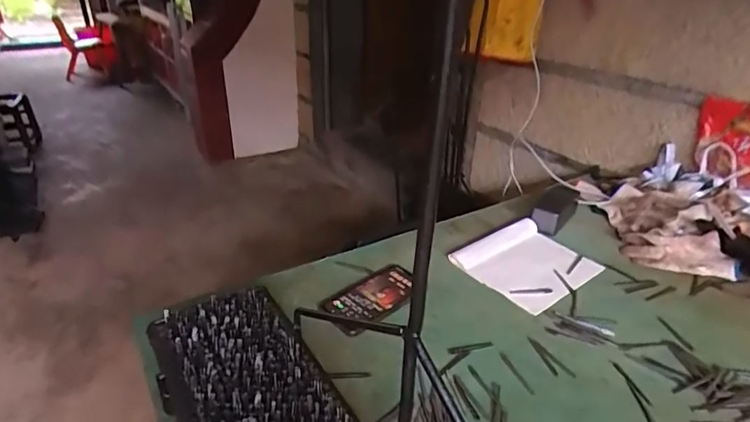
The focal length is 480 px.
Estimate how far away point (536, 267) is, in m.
0.787
